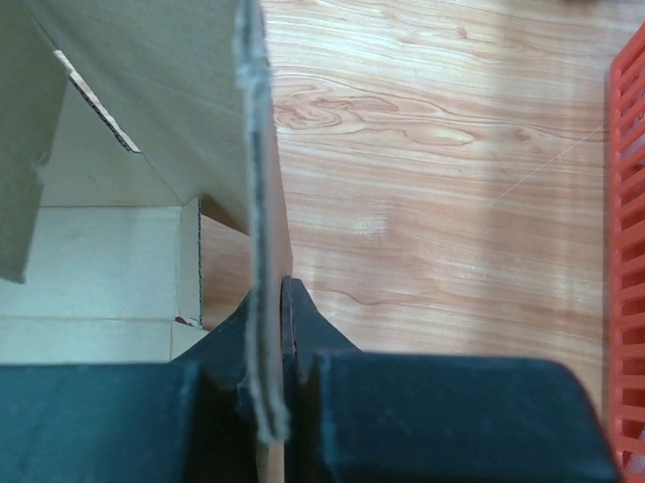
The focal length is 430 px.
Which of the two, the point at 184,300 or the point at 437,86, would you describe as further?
the point at 437,86

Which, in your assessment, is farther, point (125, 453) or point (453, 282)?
point (453, 282)

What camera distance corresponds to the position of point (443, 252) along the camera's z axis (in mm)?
260

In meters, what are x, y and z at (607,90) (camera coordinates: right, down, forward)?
(0.186, -0.100, 0.302)

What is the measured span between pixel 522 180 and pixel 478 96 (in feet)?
0.207

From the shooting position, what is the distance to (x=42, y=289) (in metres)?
0.227

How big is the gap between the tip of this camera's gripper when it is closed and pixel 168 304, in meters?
0.107

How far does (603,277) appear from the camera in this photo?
0.867 ft

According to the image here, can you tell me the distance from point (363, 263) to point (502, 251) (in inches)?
3.22

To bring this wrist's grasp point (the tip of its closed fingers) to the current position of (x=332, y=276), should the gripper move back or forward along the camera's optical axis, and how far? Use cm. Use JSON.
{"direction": "forward", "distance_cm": 10.2}

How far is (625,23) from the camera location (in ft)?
1.045

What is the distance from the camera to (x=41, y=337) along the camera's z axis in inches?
8.70

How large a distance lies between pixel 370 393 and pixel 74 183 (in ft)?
0.749

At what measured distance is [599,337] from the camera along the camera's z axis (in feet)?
0.833

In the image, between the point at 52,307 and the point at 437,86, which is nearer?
the point at 52,307

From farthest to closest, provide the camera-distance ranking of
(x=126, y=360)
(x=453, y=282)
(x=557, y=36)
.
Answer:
1. (x=557, y=36)
2. (x=453, y=282)
3. (x=126, y=360)

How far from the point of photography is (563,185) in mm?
279

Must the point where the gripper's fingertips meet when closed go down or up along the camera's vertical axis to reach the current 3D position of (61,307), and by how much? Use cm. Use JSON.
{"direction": "down", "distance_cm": 2.0}

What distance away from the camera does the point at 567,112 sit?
0.294 m

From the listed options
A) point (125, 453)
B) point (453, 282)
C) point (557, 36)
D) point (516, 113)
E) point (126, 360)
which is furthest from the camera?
point (557, 36)

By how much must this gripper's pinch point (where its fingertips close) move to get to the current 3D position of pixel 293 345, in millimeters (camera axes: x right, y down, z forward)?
(16, 4, -59)

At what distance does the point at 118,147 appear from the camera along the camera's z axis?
0.182 metres

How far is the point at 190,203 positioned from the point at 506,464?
225 millimetres

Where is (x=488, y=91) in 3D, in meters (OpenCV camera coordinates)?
(0.108, -0.099, 0.294)

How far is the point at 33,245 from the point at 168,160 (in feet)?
0.380

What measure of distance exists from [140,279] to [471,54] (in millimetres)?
259

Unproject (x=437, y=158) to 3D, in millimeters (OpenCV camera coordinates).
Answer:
(71, -52, 277)
